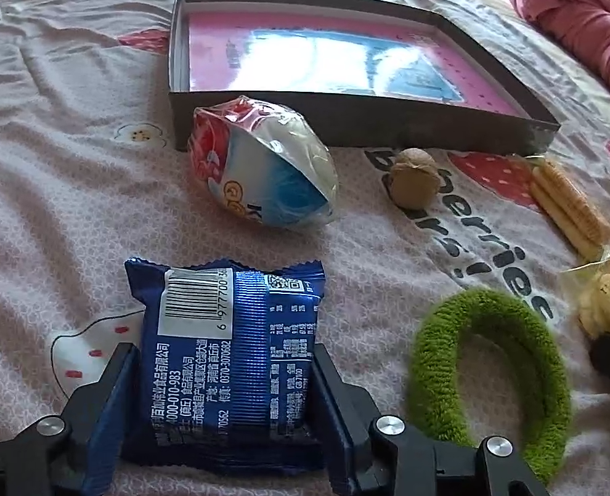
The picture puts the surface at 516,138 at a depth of 25cm.
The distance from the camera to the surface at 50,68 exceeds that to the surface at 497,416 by 11cm.
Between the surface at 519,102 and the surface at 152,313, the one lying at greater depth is the surface at 519,102.
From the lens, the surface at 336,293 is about 15cm away.
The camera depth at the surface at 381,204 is 20cm.
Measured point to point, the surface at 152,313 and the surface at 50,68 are 26cm apart.
